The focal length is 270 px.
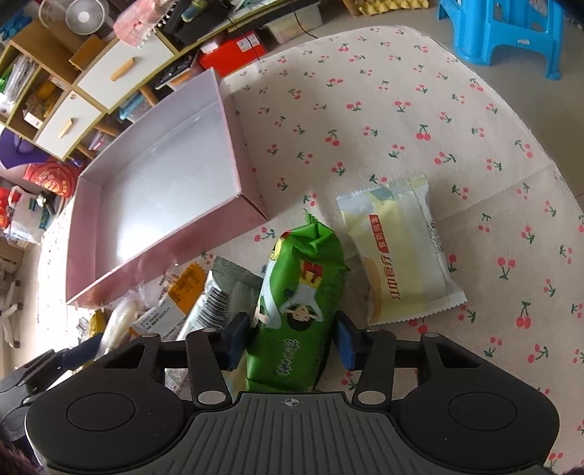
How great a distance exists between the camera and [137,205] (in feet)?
0.927

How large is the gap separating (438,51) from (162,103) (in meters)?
0.321

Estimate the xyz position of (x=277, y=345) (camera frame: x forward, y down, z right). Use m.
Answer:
(0.114, 0.041, -0.007)

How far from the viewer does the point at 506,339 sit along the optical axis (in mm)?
125

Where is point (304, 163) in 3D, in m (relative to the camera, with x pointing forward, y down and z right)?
(0.215, -0.072, 0.009)

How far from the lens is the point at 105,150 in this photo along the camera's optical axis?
11.31 inches

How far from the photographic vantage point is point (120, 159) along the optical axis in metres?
0.309

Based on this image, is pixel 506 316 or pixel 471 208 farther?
pixel 471 208

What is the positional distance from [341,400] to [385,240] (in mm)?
121

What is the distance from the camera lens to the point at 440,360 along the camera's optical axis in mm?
67

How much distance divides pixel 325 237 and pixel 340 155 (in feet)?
0.363

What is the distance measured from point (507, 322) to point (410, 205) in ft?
0.329

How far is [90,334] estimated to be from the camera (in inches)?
8.56

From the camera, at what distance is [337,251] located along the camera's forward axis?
4.91 inches

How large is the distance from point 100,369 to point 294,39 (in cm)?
108.3

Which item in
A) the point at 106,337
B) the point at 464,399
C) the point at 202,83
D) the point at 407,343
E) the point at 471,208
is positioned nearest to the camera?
the point at 464,399

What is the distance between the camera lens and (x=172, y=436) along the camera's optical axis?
0.041 meters

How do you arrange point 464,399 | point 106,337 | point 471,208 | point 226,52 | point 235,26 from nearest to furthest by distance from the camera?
point 464,399
point 471,208
point 106,337
point 235,26
point 226,52

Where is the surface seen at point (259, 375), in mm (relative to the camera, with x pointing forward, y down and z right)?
(113, 56, -15)

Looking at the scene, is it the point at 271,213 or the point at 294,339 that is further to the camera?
the point at 271,213

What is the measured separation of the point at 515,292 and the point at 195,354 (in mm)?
181

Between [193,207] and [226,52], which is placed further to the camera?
[226,52]

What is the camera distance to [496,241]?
0.144 metres
